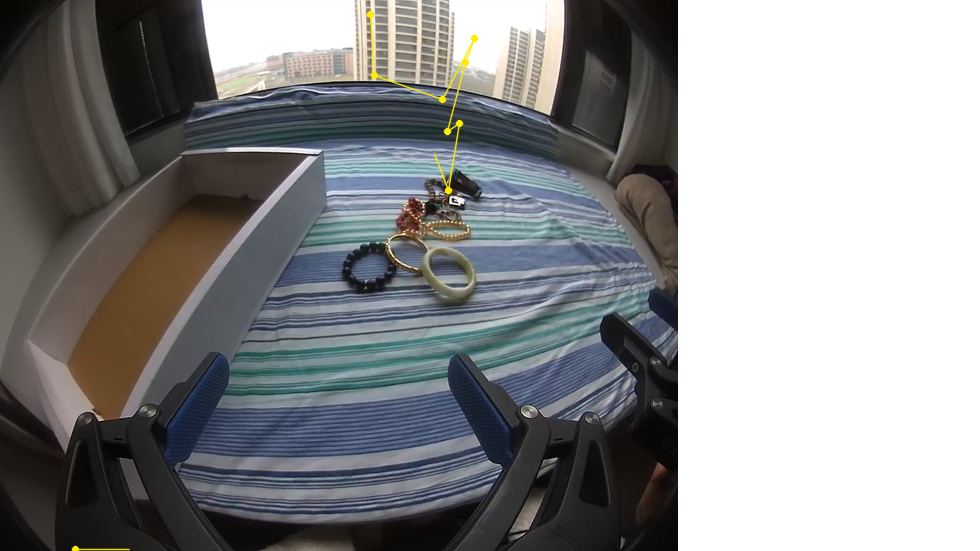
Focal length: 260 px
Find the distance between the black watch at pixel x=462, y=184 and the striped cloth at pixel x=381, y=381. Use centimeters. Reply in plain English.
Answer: The straight-line distance between the black watch at pixel x=462, y=184 and the striped cloth at pixel x=381, y=381 is 38.9 cm.
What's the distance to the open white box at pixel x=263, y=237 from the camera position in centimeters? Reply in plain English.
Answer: Measured from the camera, the open white box at pixel x=263, y=237 is 27.1 cm away.
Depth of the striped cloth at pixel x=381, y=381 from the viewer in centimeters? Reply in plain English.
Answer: The striped cloth at pixel x=381, y=381 has a depth from the camera of 24.8 cm.
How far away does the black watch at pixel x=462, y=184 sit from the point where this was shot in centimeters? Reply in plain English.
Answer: Seen from the camera, the black watch at pixel x=462, y=184 lies at a depth of 43.1 cm.
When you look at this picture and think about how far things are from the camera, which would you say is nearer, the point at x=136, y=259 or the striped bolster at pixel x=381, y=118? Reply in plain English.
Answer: For the point at x=136, y=259 versus the striped bolster at pixel x=381, y=118, closer to the camera is the point at x=136, y=259.
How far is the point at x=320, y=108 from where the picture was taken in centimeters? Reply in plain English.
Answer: The camera is separated from the point at x=320, y=108 by 56.6 cm.
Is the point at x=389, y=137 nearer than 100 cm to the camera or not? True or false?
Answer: true
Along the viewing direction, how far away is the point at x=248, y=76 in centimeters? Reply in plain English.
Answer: From the lens, the point at x=248, y=76 is about 60.5 cm away.
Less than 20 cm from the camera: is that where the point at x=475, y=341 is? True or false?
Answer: false
